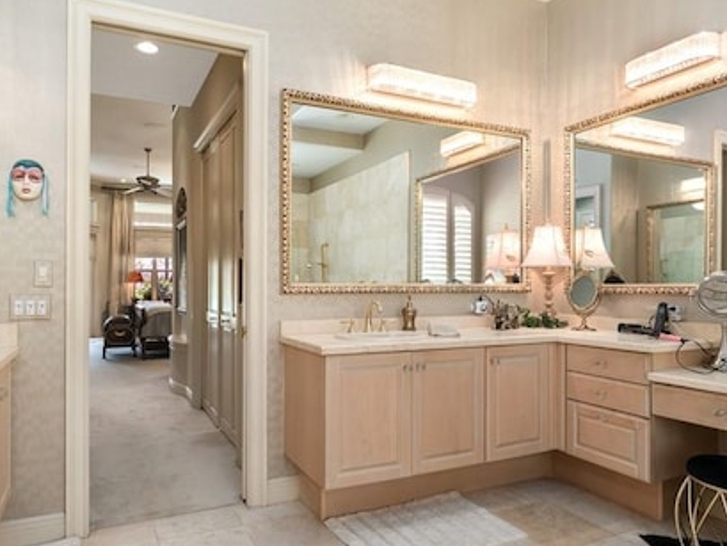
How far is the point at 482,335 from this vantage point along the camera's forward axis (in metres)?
2.87

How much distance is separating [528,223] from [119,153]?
686 centimetres

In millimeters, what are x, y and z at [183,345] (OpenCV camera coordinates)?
(-1986, 807, 5229)

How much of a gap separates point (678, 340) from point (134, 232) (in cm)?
1037

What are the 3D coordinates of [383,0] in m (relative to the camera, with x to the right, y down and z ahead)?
(0.10, -1.61, 3.06)

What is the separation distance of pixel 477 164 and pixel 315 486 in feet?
7.38

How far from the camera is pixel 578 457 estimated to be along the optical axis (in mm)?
2861

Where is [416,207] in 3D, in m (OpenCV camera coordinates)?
(0.32, -0.40, 3.14)

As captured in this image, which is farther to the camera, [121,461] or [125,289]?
[125,289]

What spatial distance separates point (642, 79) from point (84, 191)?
311 centimetres

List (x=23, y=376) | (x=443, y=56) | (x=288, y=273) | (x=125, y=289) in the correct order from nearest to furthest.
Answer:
(x=23, y=376) < (x=288, y=273) < (x=443, y=56) < (x=125, y=289)

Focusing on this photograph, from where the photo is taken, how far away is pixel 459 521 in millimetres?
2484

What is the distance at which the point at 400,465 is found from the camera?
2.44 m

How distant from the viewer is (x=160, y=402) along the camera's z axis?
15.7ft

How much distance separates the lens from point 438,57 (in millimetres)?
3248

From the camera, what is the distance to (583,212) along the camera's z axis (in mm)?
3377

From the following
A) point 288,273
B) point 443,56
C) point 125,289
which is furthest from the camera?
point 125,289

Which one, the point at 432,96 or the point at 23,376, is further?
the point at 432,96

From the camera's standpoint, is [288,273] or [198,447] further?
[198,447]

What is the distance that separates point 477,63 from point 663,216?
1472 millimetres

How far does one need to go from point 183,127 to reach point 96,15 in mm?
3044

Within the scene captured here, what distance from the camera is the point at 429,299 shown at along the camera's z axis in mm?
3132

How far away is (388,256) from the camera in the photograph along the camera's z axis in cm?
303
